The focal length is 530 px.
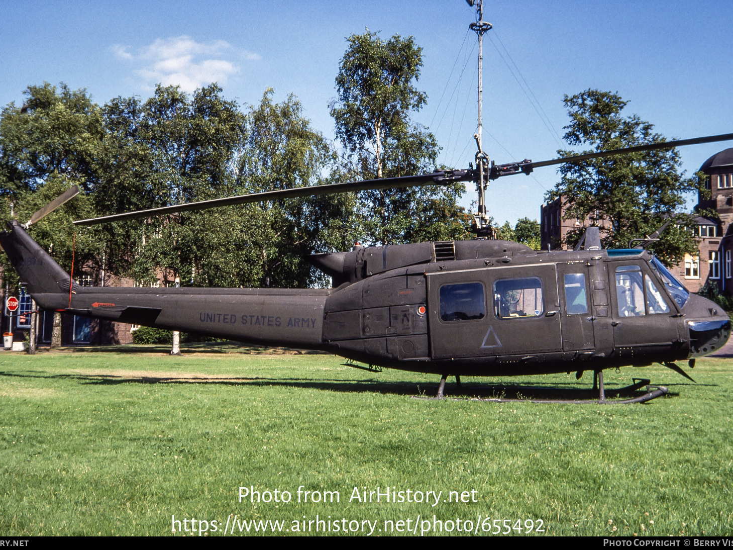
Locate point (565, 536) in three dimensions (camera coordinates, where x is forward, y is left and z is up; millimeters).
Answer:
(4101, -1534, -2014)

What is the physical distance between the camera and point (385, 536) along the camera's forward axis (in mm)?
4124

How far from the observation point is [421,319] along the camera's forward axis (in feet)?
36.5

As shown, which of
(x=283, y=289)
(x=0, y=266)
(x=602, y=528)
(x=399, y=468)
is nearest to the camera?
(x=602, y=528)

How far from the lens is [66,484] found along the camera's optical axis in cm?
525

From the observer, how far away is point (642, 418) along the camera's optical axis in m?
8.52

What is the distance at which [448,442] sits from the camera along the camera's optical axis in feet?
22.7

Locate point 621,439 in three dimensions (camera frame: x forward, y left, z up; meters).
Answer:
(7.03, -3.36, -2.17)

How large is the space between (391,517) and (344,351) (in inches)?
295

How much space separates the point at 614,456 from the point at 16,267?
14797 millimetres

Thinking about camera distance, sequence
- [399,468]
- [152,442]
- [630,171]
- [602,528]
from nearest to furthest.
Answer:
1. [602,528]
2. [399,468]
3. [152,442]
4. [630,171]

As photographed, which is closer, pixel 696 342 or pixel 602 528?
pixel 602 528

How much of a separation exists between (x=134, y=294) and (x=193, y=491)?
9292mm

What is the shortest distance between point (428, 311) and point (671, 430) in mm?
4821

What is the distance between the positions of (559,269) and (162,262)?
24.1 meters

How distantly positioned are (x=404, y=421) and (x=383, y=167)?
26.0 m

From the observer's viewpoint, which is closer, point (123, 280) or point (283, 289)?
point (283, 289)

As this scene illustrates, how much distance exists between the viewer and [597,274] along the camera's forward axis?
33.9ft

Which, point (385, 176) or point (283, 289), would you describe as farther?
point (385, 176)

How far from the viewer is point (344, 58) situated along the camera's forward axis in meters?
33.4

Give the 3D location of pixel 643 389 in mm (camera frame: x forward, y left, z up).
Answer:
(12463, -6474, -2674)

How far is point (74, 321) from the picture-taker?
45205 millimetres

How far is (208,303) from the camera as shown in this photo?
12.8 meters
